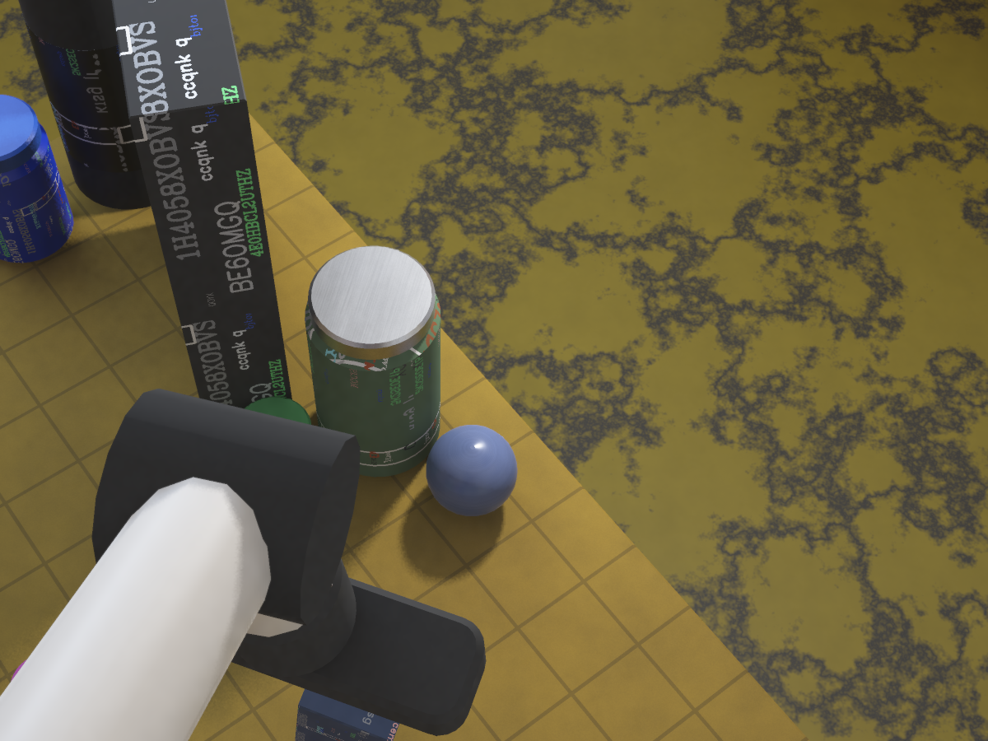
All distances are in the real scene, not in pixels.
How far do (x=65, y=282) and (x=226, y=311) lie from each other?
234 mm

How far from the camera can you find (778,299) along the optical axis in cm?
190.7

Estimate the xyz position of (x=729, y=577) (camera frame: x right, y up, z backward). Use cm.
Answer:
(26.8, -23.6, -168.9)

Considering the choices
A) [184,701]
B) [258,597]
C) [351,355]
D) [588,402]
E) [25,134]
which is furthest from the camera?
[588,402]

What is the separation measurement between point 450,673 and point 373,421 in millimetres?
361

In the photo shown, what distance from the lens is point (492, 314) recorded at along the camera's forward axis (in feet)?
6.16

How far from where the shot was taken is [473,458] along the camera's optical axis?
0.88 metres

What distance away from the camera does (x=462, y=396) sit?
973mm

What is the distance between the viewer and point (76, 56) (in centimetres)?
92.4

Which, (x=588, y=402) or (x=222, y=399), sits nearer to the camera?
(x=222, y=399)

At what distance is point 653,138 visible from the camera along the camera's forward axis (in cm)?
205.1

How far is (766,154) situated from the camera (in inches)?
80.39

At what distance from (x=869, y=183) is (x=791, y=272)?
19.9cm

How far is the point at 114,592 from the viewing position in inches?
14.02

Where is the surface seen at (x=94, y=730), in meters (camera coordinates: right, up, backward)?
(-0.086, -0.078, -0.320)

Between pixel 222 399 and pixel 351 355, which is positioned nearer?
pixel 351 355

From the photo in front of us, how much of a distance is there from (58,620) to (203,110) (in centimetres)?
38.6
